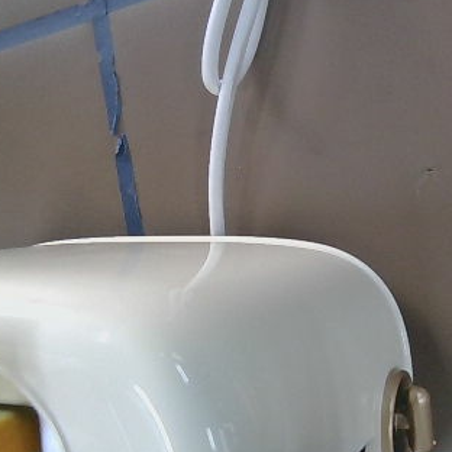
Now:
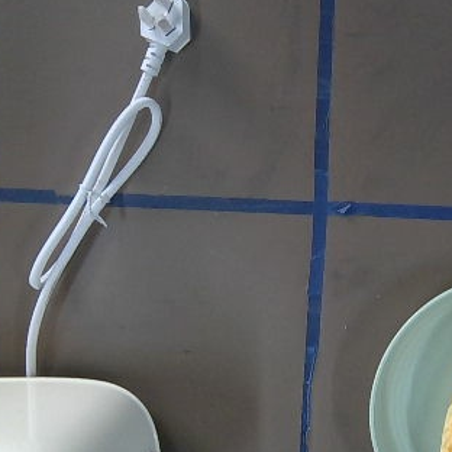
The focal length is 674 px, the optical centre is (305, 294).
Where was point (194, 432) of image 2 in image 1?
out of view
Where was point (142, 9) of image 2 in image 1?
out of view
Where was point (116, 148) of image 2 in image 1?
out of view
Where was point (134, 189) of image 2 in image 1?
out of view
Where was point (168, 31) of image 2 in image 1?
out of view
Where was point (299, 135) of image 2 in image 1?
out of view
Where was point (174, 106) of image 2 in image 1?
out of view
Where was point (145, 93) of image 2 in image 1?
out of view
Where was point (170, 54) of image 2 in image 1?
out of view
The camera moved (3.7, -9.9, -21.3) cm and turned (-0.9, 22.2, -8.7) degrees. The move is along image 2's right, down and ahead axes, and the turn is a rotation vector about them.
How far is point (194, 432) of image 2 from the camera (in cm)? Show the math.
Match in image 1: out of view, so can't triangulate
Depth ~ 50.5 cm
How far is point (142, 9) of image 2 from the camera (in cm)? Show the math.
Match in image 1: out of view, so can't triangulate
Depth ~ 44.6 cm
